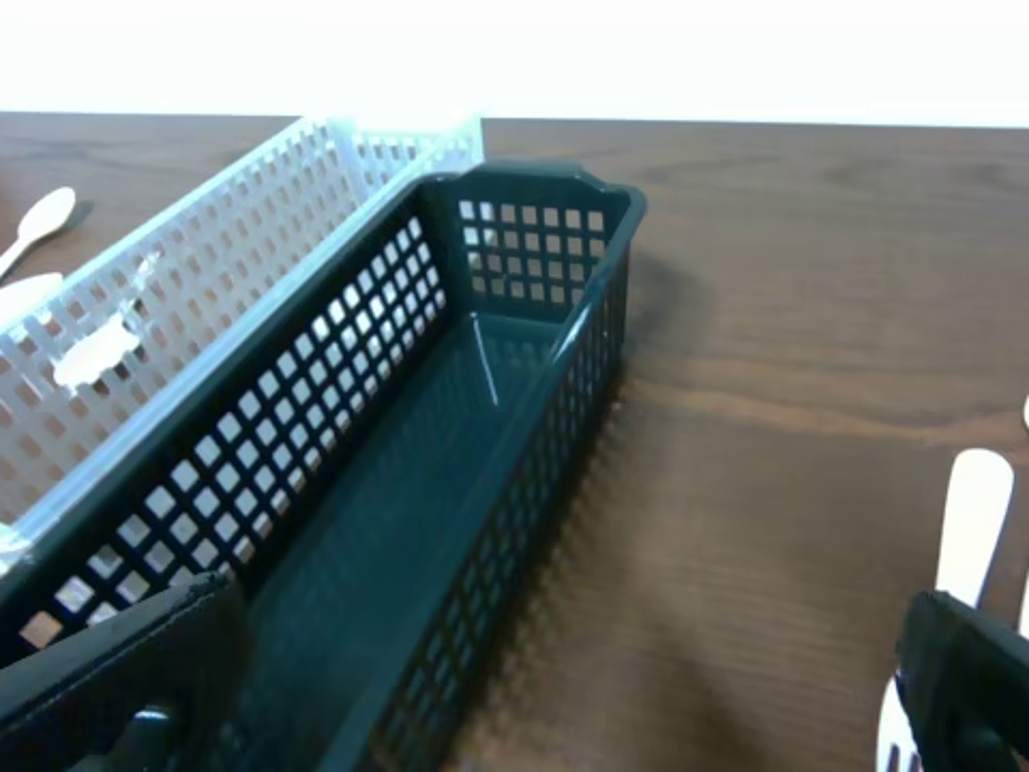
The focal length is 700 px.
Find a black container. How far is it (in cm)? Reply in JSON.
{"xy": [348, 474], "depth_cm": 32.7}
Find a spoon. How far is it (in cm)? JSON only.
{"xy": [48, 213], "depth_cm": 55.9}
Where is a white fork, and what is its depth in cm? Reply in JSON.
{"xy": [982, 472], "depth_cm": 29.1}
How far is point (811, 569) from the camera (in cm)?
26.8
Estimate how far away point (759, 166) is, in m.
0.515
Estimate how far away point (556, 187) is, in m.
0.342
